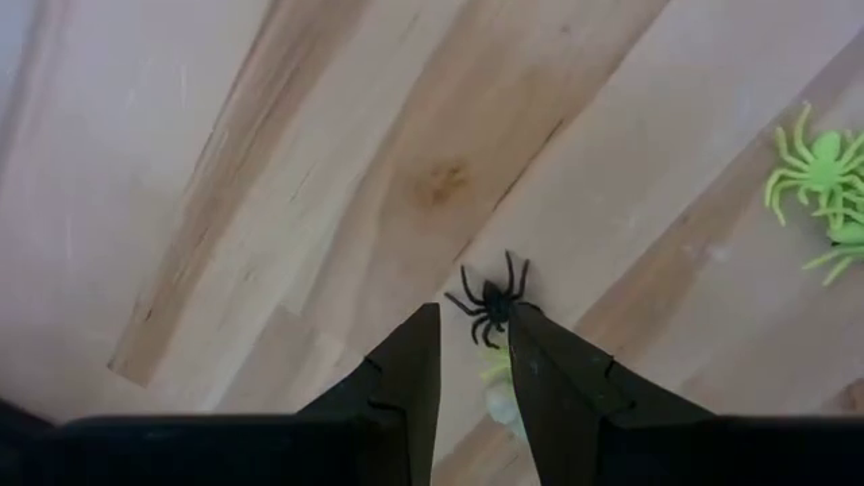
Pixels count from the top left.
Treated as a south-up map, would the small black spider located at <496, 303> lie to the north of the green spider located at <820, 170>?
yes
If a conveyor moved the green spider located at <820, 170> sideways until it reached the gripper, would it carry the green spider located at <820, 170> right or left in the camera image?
left
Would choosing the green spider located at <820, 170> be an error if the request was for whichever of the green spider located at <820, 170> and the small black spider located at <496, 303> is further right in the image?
no
